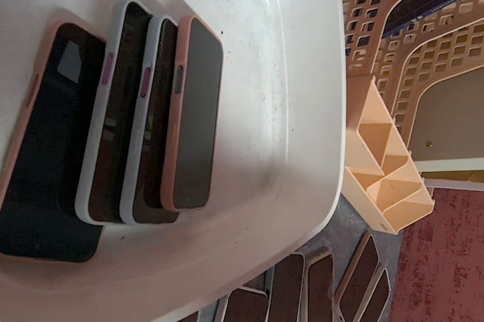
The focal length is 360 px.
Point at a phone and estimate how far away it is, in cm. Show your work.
Position in the image: (199, 48)
Edges: (183, 209), (204, 23)
Apparent size = √((204 − 183)² + (209 − 23)²) = 187 px
Actual size ≈ 14.7 cm
Distance from the camera = focal length × actual size / apparent size = 360 × 14.7 / 187 = 28.3 cm
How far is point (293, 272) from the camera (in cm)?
46.2
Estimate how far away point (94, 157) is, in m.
0.240
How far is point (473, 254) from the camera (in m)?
0.749
